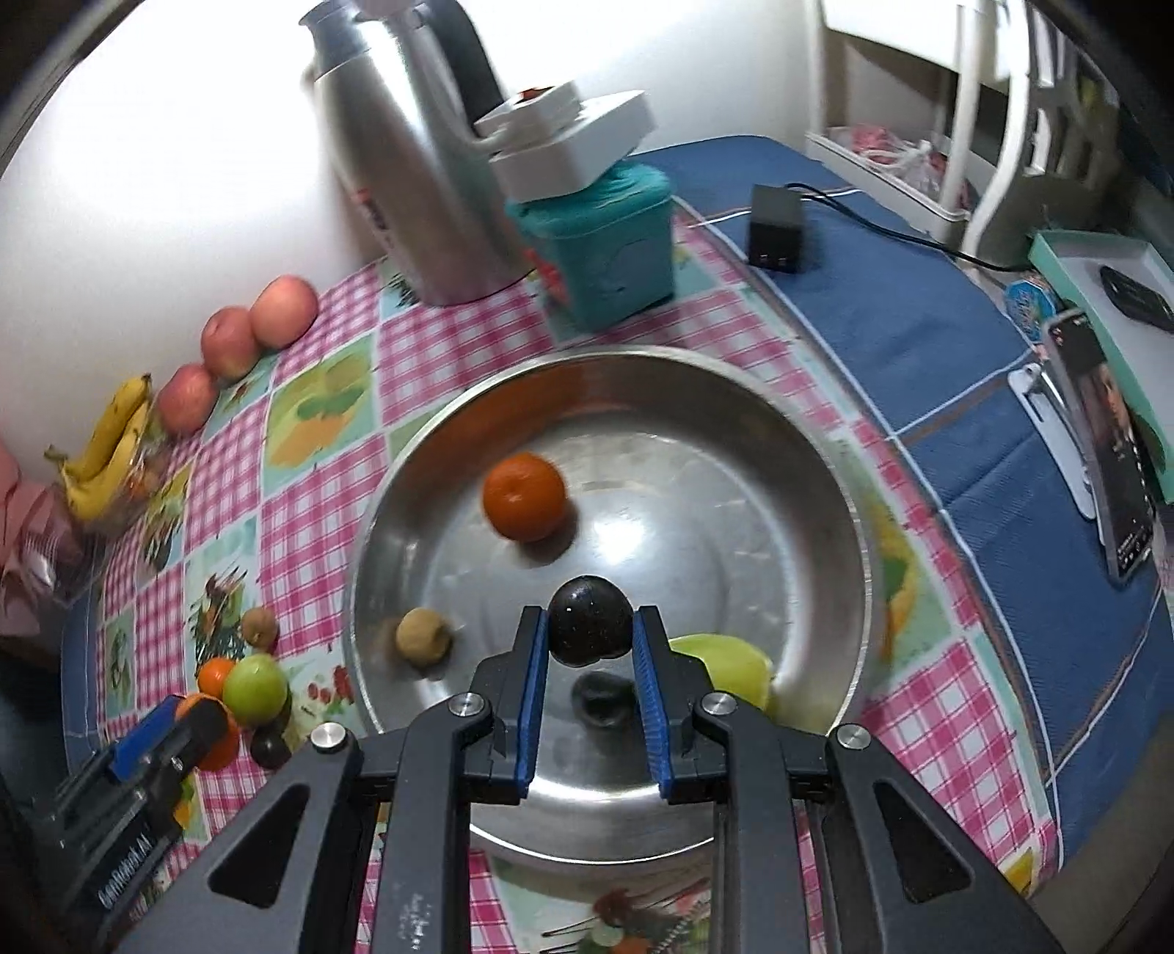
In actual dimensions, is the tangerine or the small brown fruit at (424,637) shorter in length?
The small brown fruit.
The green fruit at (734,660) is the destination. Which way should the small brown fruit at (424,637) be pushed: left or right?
Right.
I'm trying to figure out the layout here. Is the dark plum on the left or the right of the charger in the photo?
Left.
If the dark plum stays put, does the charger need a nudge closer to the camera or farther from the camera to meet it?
Closer.
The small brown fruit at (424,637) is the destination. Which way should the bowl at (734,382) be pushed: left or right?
Left.
